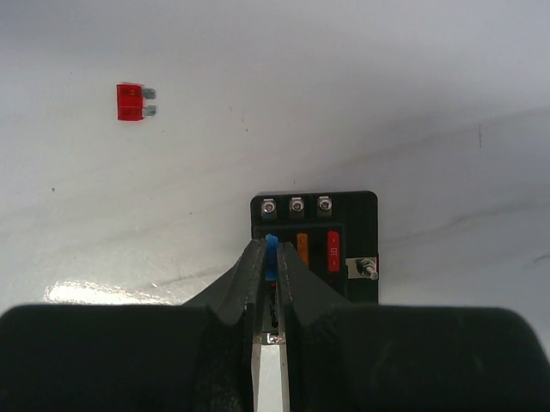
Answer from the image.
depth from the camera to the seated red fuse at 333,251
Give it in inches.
7 in.

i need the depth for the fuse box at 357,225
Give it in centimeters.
19 cm.

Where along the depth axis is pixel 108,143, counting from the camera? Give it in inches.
7 in.

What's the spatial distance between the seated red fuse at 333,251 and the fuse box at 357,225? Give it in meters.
0.03 m.

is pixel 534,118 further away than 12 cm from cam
Yep.

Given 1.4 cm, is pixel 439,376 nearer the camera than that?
Nope.

